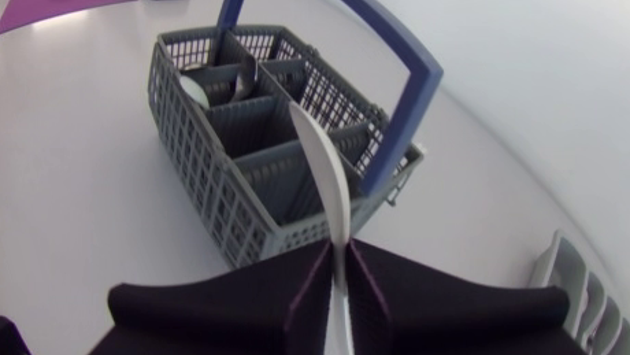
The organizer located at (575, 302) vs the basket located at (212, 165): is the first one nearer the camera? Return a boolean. false
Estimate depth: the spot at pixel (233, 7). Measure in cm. roughly 26.1 cm
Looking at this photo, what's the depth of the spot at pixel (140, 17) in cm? roughly 46.6 cm
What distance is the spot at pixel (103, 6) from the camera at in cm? roughly 45.8 cm
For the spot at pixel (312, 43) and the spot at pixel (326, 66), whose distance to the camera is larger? the spot at pixel (312, 43)
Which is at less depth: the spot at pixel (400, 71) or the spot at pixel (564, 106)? the spot at pixel (564, 106)
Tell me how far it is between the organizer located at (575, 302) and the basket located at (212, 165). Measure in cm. roughly 46.8 cm
